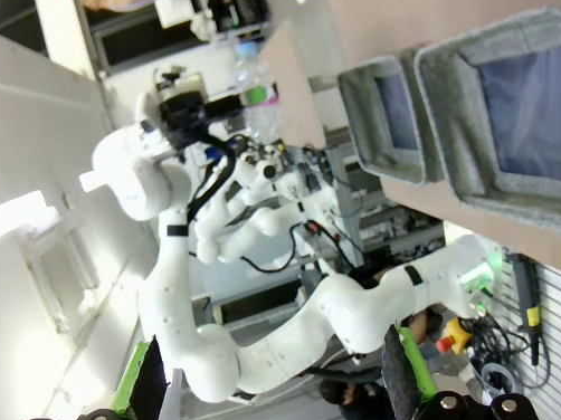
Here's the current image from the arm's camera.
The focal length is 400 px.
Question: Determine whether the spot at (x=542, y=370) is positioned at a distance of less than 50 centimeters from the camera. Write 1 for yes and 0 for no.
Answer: 0

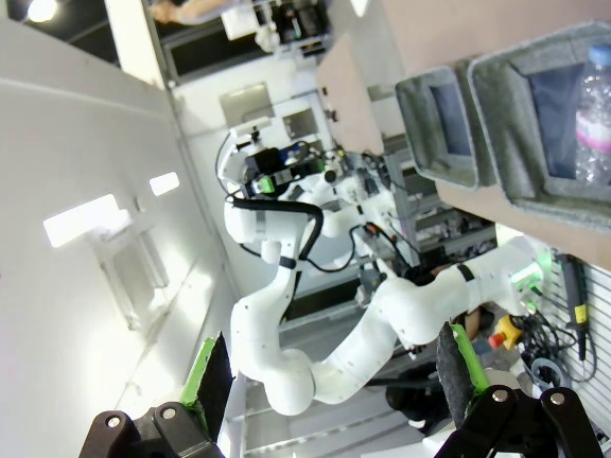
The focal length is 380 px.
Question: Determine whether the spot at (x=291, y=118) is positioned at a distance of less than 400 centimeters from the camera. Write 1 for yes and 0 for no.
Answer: 0

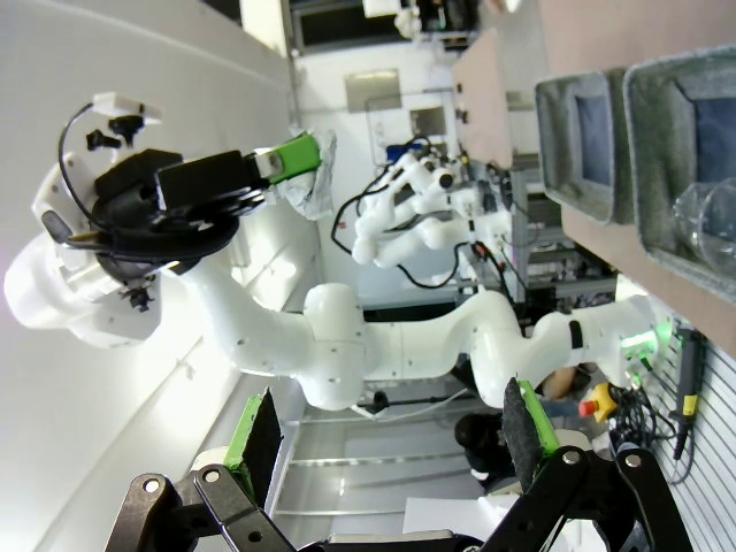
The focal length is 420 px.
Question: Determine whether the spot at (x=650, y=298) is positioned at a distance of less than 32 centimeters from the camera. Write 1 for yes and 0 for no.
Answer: 0

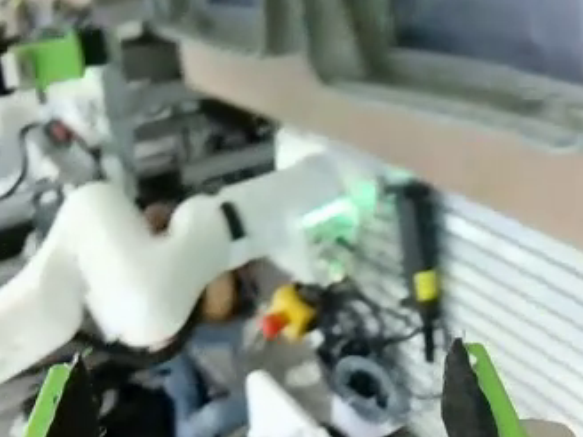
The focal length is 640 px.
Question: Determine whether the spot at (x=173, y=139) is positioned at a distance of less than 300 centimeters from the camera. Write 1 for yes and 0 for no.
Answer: 1

